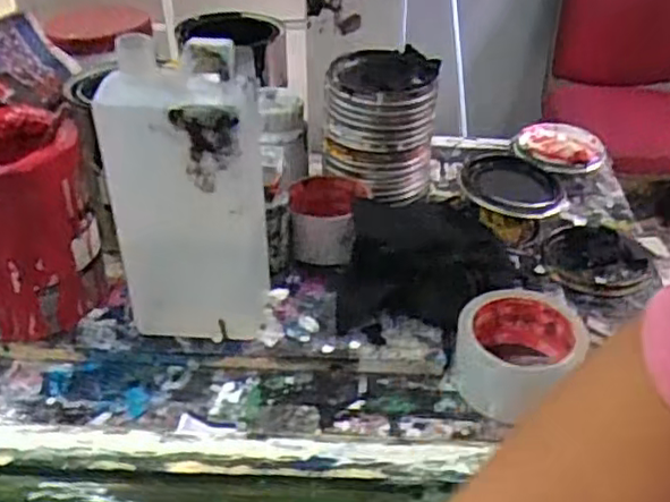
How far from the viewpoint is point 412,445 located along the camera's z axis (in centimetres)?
44.7

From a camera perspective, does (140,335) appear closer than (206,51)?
No

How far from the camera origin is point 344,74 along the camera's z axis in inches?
26.44

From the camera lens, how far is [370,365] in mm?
550

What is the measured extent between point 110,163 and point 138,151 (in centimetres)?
2.5

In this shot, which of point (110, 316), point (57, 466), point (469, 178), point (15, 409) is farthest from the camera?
point (469, 178)

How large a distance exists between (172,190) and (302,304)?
156 millimetres

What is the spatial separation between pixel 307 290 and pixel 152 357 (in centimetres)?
13.5

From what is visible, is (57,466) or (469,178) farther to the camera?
(469,178)

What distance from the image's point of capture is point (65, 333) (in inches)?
22.25

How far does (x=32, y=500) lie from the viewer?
18.07 inches

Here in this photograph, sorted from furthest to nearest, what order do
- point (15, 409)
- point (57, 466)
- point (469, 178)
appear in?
point (469, 178) → point (15, 409) → point (57, 466)

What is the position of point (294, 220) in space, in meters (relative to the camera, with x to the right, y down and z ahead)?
(-0.033, -0.026, 0.607)

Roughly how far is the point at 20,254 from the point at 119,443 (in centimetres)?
16.5

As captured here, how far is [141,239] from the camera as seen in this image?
0.520 metres

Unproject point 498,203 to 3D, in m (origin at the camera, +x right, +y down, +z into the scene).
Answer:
(0.153, -0.045, 0.669)

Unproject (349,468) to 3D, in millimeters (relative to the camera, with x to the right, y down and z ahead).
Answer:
(9, 129, 435)

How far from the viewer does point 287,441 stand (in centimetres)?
45.1

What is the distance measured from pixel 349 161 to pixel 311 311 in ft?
0.520

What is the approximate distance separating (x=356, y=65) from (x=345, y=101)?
0.066 m

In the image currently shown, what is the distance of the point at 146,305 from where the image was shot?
0.561 meters

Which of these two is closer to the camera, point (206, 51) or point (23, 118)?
point (206, 51)

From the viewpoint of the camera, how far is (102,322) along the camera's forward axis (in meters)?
0.582
